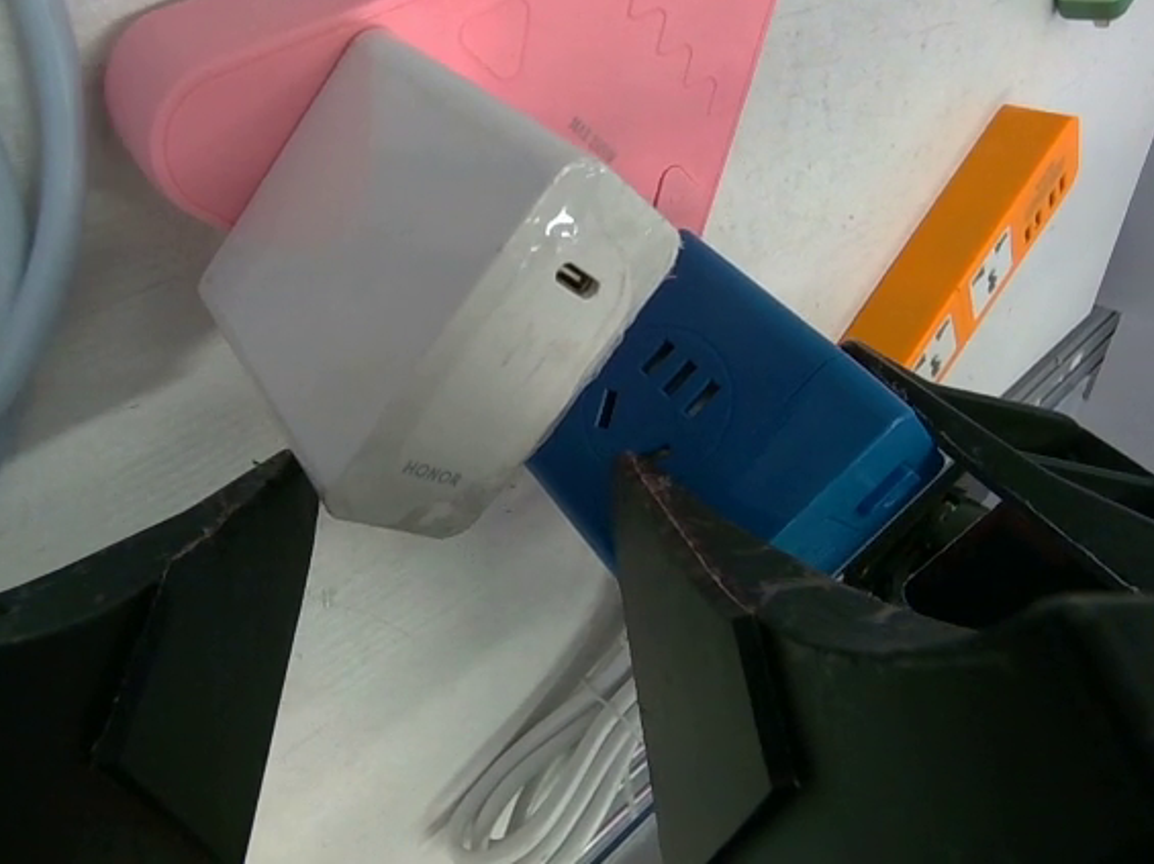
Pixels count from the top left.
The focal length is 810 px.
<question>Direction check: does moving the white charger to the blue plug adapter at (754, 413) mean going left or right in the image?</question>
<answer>right</answer>
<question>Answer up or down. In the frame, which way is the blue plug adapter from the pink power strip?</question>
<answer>down</answer>
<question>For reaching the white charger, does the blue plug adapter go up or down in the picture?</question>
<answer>up</answer>
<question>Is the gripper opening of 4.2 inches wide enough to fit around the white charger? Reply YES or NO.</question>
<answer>YES</answer>
